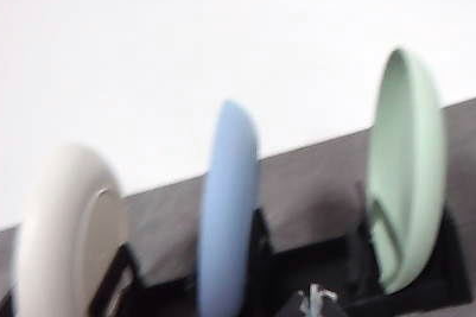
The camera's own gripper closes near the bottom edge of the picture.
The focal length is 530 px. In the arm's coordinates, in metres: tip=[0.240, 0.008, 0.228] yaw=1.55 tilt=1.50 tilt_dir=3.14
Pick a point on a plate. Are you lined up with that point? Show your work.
Plate: at (68, 254)
Spot straight below the gripper: below the picture
Offset right in the picture ≈ -0.205 m
Offset up in the picture ≈ 0.230 m
Picture right, in the arm's axes = (cos(yaw), sin(yaw)) = (cos(1.55), sin(1.55)) = (0.021, 1.000)
Picture up, in the arm's axes = (-sin(yaw), cos(yaw)) = (-1.000, 0.021)
Move = offset right × picture right + offset up × picture up = -0.205 × (0.021, 1.000) + 0.230 × (-1.000, 0.021) = (-0.234, -0.200) m
New position = tip + move = (0.240, 0.008) + (-0.234, -0.200) = (0.006, -0.192) m
Length of the move = √((-0.234)² + (-0.200)²) = 0.308 m
Lined up (within 0.02 m)? 0.308 ≥ 0.02, so no
